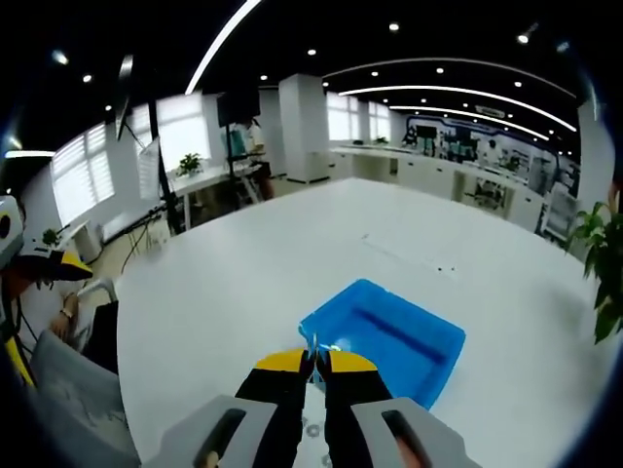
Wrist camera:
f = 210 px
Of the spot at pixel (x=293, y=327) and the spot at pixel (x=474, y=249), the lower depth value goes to the spot at pixel (x=293, y=327).
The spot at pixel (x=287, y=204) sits 743 mm from the camera.
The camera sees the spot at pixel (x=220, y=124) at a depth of 1518 mm.
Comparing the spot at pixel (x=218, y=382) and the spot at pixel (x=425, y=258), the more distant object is the spot at pixel (x=425, y=258).
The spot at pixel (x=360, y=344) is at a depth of 242 mm.
